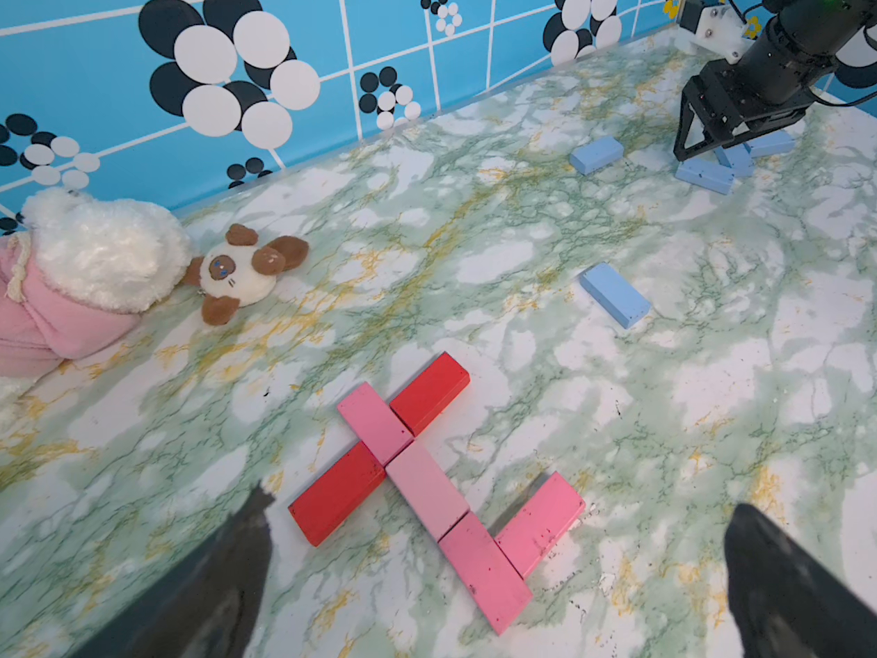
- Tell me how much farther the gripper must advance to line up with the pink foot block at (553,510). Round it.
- Around 15 centimeters to go.
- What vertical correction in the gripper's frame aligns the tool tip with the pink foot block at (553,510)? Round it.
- Move 20 centimeters down.
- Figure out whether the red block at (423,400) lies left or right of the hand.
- From what I can see, left.
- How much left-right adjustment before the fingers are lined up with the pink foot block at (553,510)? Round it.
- Something like 4 centimeters to the right.
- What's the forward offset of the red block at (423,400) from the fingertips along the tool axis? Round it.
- The red block at (423,400) is 22 centimeters ahead.
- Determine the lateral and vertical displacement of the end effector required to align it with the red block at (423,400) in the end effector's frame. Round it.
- The gripper should go 5 centimeters to the left and 17 centimeters down.
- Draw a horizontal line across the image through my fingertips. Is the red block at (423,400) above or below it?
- In the image, the red block at (423,400) is above the fingertips.
